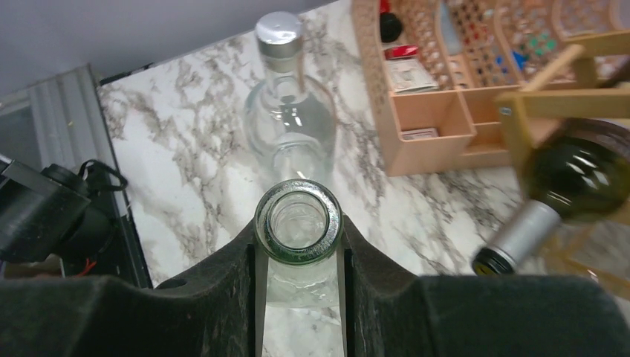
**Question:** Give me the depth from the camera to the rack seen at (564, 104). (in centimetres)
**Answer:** Estimated at 25 centimetres.

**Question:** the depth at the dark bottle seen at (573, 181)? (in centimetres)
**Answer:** Close to 24 centimetres.

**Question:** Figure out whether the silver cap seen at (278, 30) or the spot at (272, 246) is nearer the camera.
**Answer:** Should be the spot at (272, 246).

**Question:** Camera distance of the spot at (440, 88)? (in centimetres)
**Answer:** It's about 42 centimetres away.

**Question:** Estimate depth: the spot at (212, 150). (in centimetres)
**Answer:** About 45 centimetres.

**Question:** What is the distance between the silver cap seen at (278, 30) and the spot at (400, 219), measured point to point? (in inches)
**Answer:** Somewhere around 11 inches.

